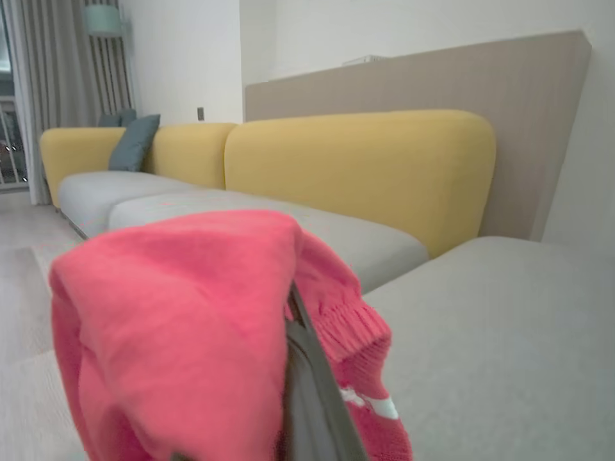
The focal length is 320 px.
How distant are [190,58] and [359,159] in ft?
6.775

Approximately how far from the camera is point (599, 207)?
3.873 feet

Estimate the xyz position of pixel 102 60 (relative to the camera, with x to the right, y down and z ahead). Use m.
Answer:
(-2.191, -1.830, 3.153)

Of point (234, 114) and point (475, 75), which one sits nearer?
point (475, 75)

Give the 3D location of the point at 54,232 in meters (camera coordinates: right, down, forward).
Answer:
(-1.772, 0.013, 2.032)

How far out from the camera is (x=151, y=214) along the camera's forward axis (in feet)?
3.444

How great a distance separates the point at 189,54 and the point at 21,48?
1.808 meters

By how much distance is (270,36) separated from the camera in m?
2.177

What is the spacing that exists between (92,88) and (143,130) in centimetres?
159.1

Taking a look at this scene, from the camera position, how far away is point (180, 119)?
2.622 m

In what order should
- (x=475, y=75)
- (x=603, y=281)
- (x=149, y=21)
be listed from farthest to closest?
(x=149, y=21)
(x=475, y=75)
(x=603, y=281)

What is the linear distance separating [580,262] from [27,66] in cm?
411.4

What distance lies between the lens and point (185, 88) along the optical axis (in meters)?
2.525

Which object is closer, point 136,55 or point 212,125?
point 212,125

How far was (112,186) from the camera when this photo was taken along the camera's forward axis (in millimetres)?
1601

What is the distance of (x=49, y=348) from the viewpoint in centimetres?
90.7

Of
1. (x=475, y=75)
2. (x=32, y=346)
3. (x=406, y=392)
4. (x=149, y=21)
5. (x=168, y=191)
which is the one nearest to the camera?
(x=406, y=392)

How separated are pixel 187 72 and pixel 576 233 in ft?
8.634

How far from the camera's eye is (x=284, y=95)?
69.73 inches

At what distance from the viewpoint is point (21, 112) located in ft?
9.090

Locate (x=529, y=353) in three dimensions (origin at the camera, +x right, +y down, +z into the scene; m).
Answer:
(0.247, 0.138, 0.384)

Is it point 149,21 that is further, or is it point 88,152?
point 149,21

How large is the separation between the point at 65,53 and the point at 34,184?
136.5 centimetres
